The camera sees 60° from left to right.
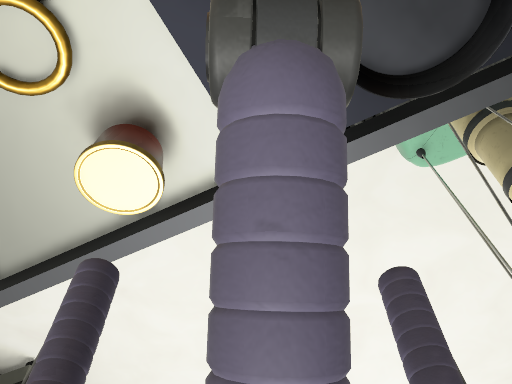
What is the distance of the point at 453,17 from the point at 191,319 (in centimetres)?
206.6

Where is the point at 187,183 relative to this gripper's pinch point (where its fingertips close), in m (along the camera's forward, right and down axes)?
(0.471, -0.093, -0.016)

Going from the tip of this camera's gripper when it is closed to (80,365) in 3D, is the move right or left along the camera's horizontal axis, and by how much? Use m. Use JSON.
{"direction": "left", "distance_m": 0.046}

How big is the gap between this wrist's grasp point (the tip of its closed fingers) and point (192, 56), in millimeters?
371

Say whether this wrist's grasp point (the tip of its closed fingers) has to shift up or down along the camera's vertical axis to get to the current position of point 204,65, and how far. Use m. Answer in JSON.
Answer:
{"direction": "up", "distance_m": 0.140}

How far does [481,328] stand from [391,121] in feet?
7.388

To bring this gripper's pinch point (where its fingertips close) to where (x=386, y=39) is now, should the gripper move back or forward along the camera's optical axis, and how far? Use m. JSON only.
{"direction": "forward", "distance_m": 0.321}

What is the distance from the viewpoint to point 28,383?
111 millimetres

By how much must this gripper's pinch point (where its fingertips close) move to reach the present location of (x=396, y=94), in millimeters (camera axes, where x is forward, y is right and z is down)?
(329, 148, -106)

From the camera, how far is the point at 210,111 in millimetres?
536

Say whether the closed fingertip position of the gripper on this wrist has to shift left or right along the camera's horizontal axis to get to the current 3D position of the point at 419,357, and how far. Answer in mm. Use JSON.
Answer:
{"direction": "right", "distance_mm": 45}

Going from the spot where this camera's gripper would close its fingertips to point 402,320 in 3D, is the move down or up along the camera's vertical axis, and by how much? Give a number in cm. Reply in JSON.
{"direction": "down", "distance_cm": 3.4}

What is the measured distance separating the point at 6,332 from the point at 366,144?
95.04 inches

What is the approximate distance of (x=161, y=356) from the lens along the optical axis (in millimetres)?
2459

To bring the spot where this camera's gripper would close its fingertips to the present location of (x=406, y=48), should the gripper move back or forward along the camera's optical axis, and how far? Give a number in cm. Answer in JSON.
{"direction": "forward", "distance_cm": 32.7}

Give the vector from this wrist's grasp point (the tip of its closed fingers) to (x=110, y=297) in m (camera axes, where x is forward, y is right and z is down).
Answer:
(0.006, -0.045, 0.029)

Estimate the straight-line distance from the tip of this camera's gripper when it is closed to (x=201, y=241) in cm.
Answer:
181.3

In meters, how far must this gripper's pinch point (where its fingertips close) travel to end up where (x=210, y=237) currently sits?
1.793

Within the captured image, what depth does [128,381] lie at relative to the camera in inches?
102.98

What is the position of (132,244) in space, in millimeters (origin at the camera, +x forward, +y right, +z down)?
(630, -177, 75)
